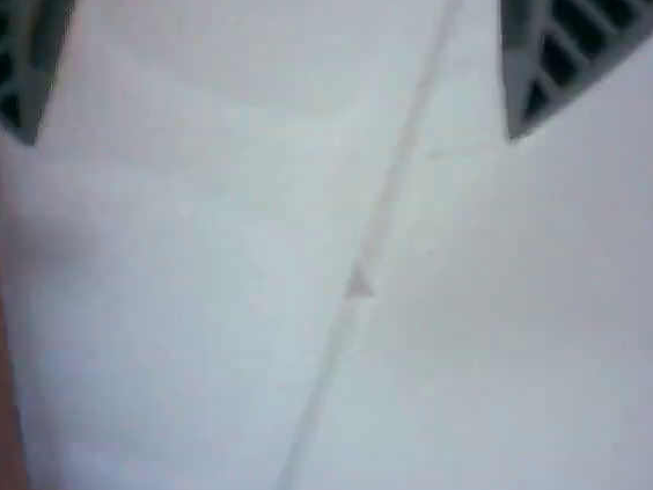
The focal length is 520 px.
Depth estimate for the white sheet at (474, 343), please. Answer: 21.6 centimeters
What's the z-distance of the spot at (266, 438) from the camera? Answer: 20.1 centimeters
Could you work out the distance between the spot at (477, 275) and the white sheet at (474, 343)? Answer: 2.9 centimeters
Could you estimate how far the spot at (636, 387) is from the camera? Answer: 21.5 centimeters
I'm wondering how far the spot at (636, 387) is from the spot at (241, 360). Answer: 16.0 centimeters
